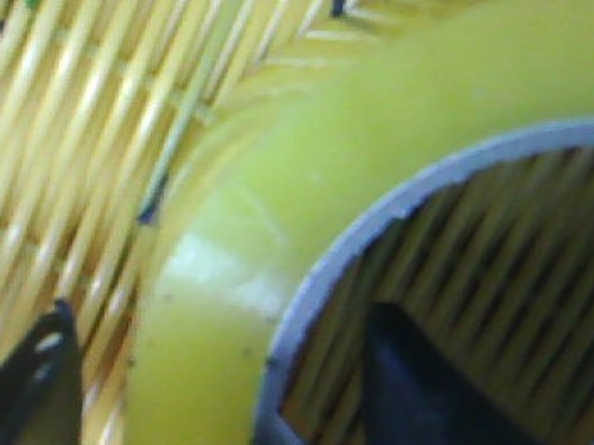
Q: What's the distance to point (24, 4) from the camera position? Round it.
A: 13 cm
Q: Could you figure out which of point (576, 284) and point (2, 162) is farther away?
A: point (576, 284)
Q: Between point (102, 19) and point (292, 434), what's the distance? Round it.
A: 8 cm
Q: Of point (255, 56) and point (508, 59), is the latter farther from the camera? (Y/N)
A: N
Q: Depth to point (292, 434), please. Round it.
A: 15 cm
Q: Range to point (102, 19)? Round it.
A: 13 cm
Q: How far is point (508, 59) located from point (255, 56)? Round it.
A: 6 cm
